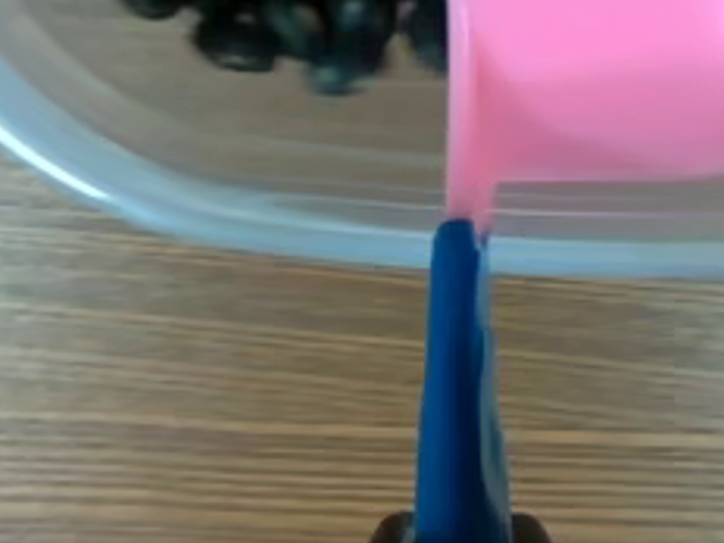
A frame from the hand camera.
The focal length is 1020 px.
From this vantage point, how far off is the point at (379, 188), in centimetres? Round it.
19
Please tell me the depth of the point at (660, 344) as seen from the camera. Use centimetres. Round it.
21
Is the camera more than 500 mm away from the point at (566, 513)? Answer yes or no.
no
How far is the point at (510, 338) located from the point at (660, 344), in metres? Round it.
0.03
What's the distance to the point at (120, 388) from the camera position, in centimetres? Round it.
23
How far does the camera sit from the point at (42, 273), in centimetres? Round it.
22
